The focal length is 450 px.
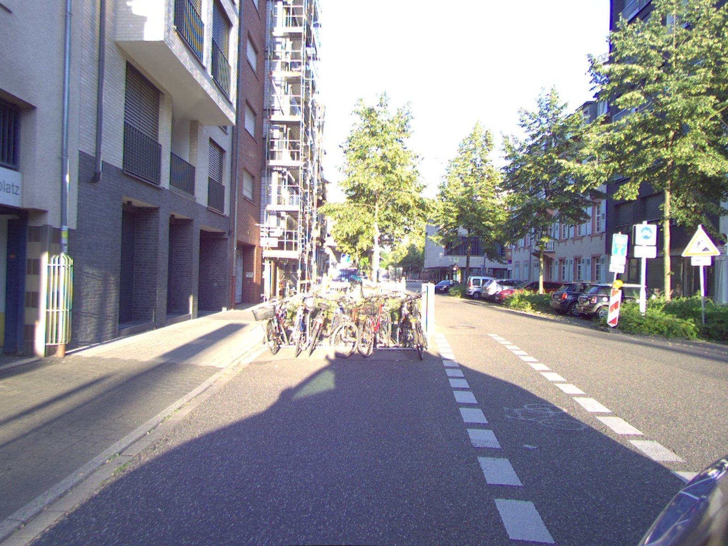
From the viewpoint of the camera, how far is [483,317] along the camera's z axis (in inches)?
661

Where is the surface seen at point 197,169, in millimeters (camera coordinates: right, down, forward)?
(-4973, -2972, 13102)

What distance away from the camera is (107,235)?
8.49 meters

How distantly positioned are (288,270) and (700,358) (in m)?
21.1

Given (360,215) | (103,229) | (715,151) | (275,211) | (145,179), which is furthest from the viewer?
(275,211)

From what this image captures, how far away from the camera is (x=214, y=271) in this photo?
16.4 meters

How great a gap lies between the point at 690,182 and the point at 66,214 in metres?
17.7

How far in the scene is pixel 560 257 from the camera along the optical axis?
117 feet

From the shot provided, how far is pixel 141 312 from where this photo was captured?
10.8 metres

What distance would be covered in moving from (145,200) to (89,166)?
2102 mm

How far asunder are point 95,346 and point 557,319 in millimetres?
15134

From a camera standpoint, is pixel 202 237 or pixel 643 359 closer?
pixel 643 359

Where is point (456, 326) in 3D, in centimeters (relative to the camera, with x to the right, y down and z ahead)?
(270, 152, 1357)

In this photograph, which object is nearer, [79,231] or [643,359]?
[79,231]

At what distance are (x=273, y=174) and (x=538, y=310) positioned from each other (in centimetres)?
1399

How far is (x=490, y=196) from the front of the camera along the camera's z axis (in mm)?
39007

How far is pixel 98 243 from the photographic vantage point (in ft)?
26.8

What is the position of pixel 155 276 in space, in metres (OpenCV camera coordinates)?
(-5.13, 0.09, 10.75)

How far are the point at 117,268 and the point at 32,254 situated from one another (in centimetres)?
327

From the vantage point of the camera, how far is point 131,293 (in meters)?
10.6

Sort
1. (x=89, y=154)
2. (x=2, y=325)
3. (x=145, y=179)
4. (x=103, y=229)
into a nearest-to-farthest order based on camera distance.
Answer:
(x=2, y=325)
(x=89, y=154)
(x=103, y=229)
(x=145, y=179)

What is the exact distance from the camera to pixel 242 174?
18049 millimetres

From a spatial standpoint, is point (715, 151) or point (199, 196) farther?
point (715, 151)
